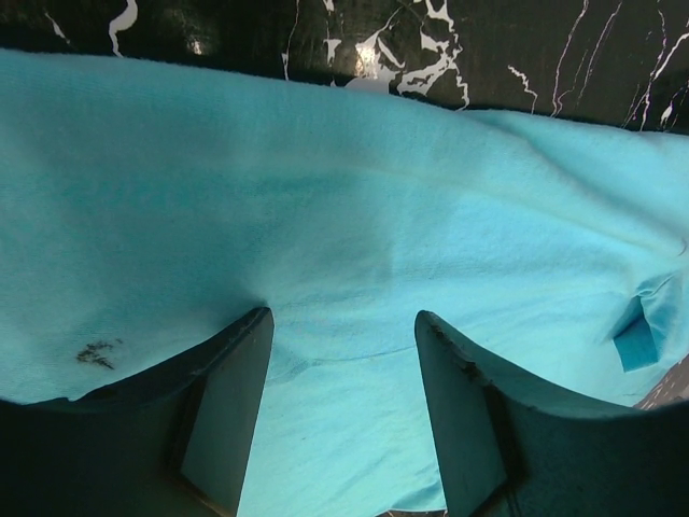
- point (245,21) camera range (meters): 0.098
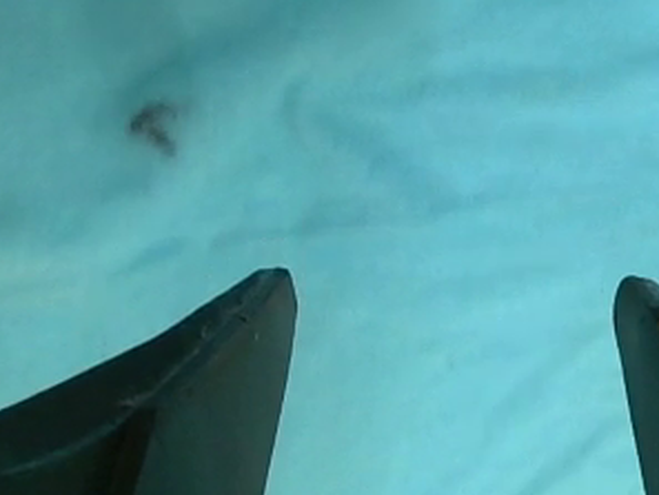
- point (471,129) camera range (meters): 0.206
